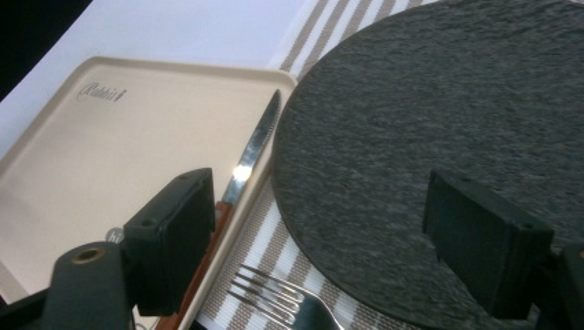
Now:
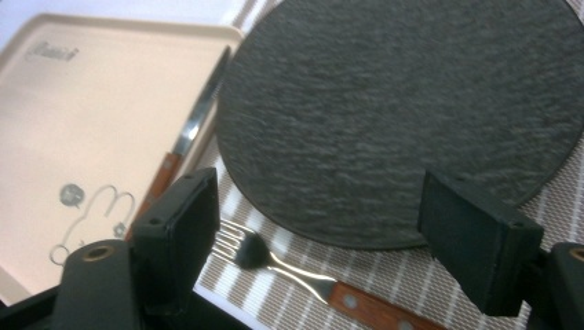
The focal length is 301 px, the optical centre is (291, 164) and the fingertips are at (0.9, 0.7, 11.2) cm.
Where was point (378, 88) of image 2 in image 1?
[447, 140]
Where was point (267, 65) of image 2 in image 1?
[323, 112]
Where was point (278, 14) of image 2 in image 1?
[332, 59]
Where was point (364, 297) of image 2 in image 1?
out of view
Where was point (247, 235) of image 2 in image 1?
[306, 299]
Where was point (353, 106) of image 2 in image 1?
[420, 159]
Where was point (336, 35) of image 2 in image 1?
[396, 81]
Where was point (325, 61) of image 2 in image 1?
[385, 108]
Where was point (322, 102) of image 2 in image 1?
[385, 153]
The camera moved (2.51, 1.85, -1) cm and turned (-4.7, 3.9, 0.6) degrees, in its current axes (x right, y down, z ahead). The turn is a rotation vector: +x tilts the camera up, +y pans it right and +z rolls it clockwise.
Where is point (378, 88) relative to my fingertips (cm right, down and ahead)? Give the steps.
Same point in image 1: (447, 140)
Lens distortion: small
Without the rotation = (447, 140) rotated by (4.7, -3.9, -0.6) degrees = (423, 115)
Parallax in x = 423 - 378 = 45 px
Pixels from centre = 423 - 291 = 132 px
Depth = (focal length * move right - pixels from centre * move ahead) / parallax = (301 * 2.51 - 132 * (-1)) / 45 = (755.51 - (-132)) / 45 = 887.51 / 45 = 19.7 cm
Right of the camera = (x - centre x) * depth / focal length = (378 - 291) * 19.7 / 301 = 5.7 cm
Down from the camera = (y - centre y) * depth / focal length = (88 - 164) * 19.7 / 301 = -5.0 cm
From the fingertips = (right, down, depth) - fingertips = (5.7, -5.0, 19.7) - (0.9, 0.7, 11.2) = (4.8, -5.7, 8.5) cm
Between the fingers? no
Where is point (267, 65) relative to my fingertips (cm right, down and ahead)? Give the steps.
Same point in image 1: (323, 112)
Lens distortion: small
Without the rotation = (323, 112) rotated by (4.7, -3.9, -0.6) degrees = (302, 86)
Parallax in x = 302 - 267 = 35 px
Pixels from centre = 302 - 291 = 11 px
Depth = (focal length * move right - pixels from centre * move ahead) / parallax = (301 * 2.51 - 11 * (-1)) / 35 = (755.51 - (-11)) / 35 = 766.51 / 35 = 21.9 cm
Right of the camera = (x - centre x) * depth / focal length = (267 - 291) * 21.9 / 301 = -1.7 cm
Down from the camera = (y - centre y) * depth / focal length = (65 - 164) * 21.9 / 301 = -7.2 cm
From the fingertips = (right, down, depth) - fingertips = (-1.7, -7.2, 21.9) - (0.9, 0.7, 11.2) = (-2.6, -7.9, 10.7) cm
Between the fingers? no
